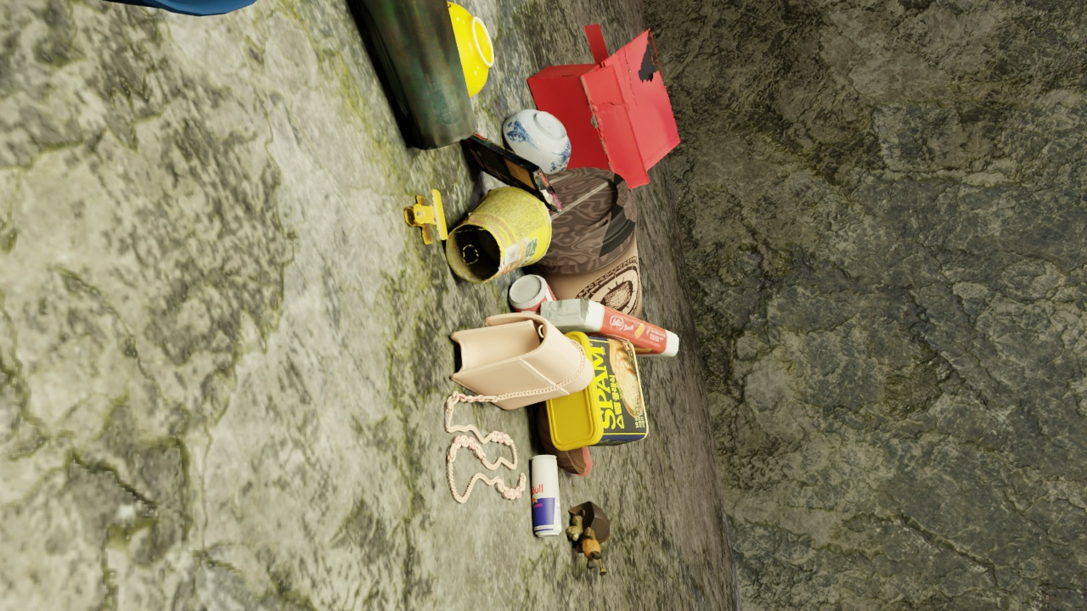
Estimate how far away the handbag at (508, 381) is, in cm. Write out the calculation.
Edge pixels: (513, 313), (513, 499)
True span ≈ 20.0 cm
Apparent span = 499 - 313 = 186 px
Focal length ≈ 780 px
Depth = focal length × true span / apparent span = 780 × 20.0 / 186 = 83.9 cm
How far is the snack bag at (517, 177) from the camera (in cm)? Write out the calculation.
Edge pixels: (460, 141), (560, 201)
True span ≈ 13.8 cm
Apparent span = √((560 - 460)² + (201 - 141)²) = 117 px
Depth = focal length × true span / apparent span = 780 × 13.8 / 117 = 92.0 cm
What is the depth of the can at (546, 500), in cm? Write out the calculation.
Edge pixels: (542, 454), (548, 536)
True span ≈ 9.9 cm
Apparent span = √((548 - 542)² + (536 - 454)²) = 82 px
Depth = focal length × true span / apparent span = 780 × 9.9 / 82 = 94.2 cm
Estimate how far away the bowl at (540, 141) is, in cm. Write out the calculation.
Edge pixels: (504, 141), (570, 141)
True span ≈ 9.6 cm
Apparent span = 570 - 504 = 66 px
Depth = focal length × true span / apparent span = 780 × 9.6 / 66 = 113.5 cm
